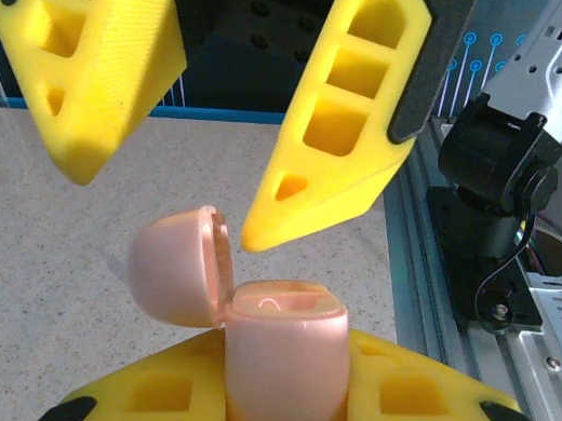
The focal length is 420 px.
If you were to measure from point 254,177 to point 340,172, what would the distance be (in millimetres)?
460

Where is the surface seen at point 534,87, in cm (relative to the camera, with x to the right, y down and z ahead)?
(19.3, -9.3, 31.5)

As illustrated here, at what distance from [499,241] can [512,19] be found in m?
0.363

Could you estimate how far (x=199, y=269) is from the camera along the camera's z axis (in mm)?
62

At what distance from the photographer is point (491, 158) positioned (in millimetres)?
332

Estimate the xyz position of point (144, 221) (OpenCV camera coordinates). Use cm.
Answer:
(-15.2, 1.2, 46.6)

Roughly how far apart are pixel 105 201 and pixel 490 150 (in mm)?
411

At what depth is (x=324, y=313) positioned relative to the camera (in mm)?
62

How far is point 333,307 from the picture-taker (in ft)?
0.215

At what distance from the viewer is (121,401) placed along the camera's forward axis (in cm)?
6.2

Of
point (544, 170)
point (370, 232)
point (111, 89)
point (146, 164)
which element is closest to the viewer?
point (111, 89)

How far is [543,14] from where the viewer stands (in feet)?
1.042

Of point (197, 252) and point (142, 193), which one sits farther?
point (142, 193)

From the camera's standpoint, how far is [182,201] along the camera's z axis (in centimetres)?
49.7

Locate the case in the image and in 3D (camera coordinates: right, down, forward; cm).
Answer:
[285, 363], at (0.1, 2.1, 5.8)

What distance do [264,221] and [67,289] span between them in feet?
1.210

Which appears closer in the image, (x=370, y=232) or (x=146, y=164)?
(x=370, y=232)

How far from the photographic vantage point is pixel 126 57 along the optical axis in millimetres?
96

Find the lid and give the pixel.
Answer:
(177, 266)
